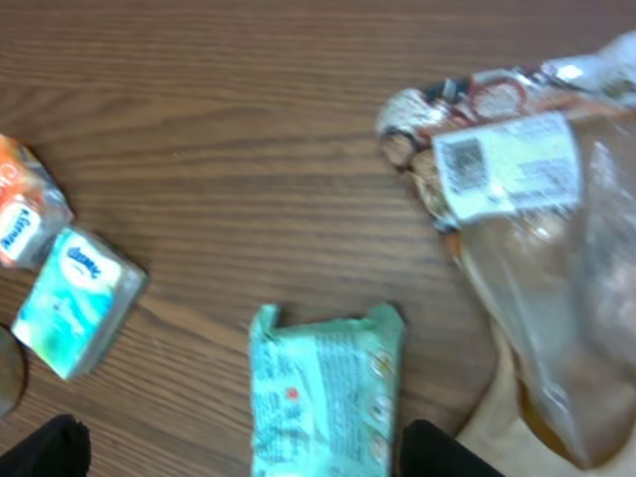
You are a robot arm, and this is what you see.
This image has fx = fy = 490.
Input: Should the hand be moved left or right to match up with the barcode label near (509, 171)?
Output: right
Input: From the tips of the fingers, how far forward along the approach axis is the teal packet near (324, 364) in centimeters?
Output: 10.8
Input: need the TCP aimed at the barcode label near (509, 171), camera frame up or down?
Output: up
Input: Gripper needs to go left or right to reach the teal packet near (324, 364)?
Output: right
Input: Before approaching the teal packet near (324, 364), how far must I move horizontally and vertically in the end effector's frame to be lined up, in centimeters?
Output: 3.1 right / 6.0 down
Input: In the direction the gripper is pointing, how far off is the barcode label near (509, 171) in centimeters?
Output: 11.7
